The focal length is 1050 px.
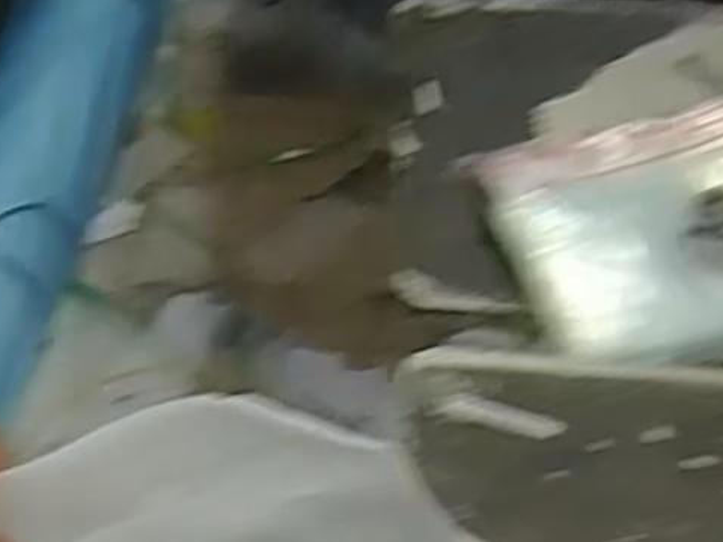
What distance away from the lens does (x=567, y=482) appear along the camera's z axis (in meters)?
0.71

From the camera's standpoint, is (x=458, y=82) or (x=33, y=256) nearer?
(x=458, y=82)

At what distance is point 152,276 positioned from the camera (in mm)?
1810

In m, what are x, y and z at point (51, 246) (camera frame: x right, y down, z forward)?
(-0.498, -0.043, 1.646)

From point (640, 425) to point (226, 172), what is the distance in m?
1.37

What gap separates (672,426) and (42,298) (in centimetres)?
109.0

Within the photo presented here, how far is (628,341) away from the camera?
0.80m

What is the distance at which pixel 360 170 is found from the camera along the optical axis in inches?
78.81

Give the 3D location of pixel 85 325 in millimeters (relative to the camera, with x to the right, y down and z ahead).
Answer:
(-470, 92, 1739)

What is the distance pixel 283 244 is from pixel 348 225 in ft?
0.40

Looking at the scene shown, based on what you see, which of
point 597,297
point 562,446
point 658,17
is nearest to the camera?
point 562,446

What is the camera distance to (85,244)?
1.83 m

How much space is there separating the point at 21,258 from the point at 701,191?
1.07 metres

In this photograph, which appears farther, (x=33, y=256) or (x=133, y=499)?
(x=33, y=256)

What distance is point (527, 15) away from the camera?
1.08 m

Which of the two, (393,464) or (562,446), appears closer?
(393,464)

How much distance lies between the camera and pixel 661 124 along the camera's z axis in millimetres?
931

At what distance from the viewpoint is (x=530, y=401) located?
0.75m

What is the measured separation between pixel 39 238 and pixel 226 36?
98.0 cm

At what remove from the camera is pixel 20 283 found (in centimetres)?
157.0

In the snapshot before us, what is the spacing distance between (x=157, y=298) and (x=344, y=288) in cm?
32.2

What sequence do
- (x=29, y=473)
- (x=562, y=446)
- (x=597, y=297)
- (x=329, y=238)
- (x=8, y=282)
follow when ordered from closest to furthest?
1. (x=29, y=473)
2. (x=562, y=446)
3. (x=597, y=297)
4. (x=8, y=282)
5. (x=329, y=238)

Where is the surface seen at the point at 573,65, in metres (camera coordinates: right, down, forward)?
(0.200, -0.197, 1.086)
